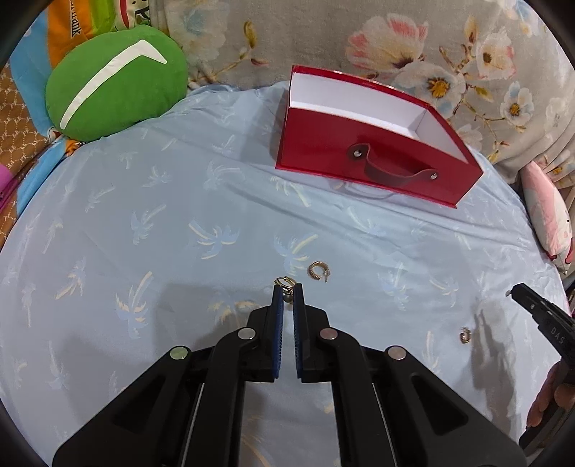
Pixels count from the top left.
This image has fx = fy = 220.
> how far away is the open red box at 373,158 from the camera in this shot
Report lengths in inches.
~10.2 in.
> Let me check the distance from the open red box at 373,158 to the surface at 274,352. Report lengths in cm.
~26.2 cm.
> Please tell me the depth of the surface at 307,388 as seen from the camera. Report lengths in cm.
~13.2 cm.
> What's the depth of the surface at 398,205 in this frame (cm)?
~28.2 cm.
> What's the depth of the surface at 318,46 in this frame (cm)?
~36.5 cm.
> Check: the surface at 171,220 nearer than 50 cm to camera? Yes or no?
Yes.
